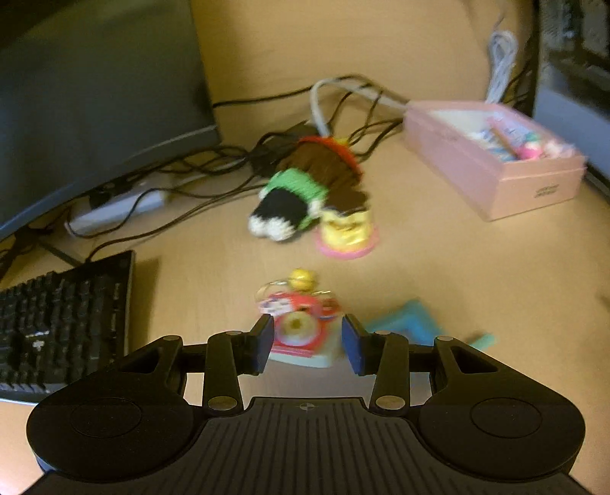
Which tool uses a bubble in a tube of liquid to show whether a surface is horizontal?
A spirit level
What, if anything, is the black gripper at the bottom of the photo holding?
The gripper isn't holding anything.
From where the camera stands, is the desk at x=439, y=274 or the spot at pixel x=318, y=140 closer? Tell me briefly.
The nearer one is the desk at x=439, y=274.
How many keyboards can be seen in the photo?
There is one keyboard.
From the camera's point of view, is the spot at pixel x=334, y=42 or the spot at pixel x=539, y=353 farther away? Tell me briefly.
The spot at pixel x=334, y=42 is deeper.
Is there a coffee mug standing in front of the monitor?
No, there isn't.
